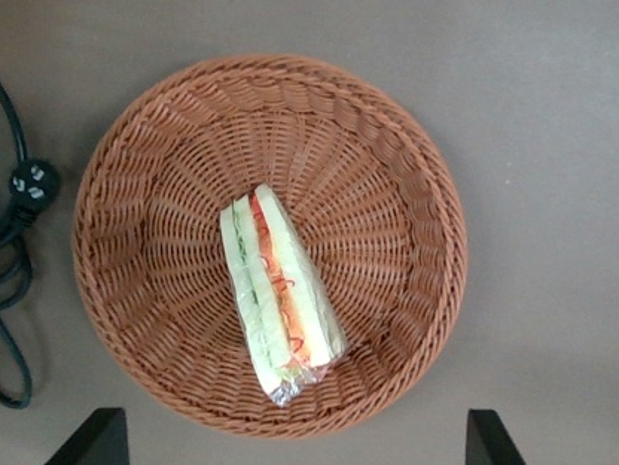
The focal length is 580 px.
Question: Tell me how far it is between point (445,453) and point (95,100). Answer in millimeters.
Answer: That's roughly 424 millimeters.

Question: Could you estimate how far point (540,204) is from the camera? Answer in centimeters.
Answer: Roughly 45.5 centimeters from the viewpoint.

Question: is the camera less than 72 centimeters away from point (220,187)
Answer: Yes

